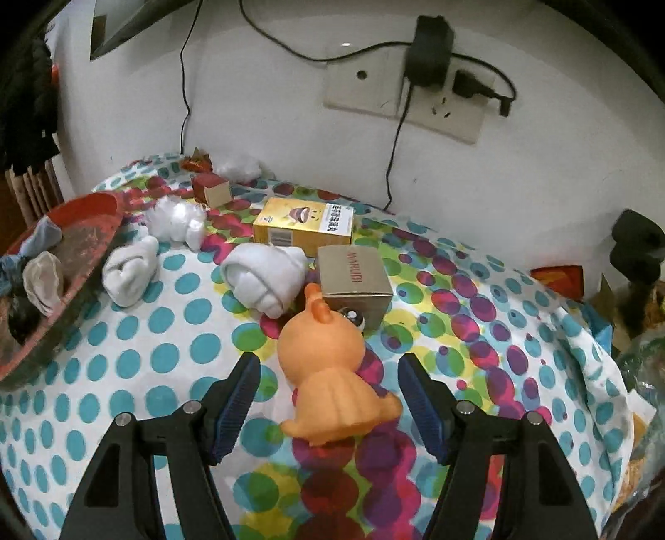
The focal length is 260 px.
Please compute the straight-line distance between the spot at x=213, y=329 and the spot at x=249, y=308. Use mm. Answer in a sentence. The actual distance between the spot at x=213, y=329 and the spot at x=249, y=308 is close to 31 mm.
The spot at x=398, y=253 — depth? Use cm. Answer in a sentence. The range from the camera to the spot at x=398, y=253 is 24.3 cm.
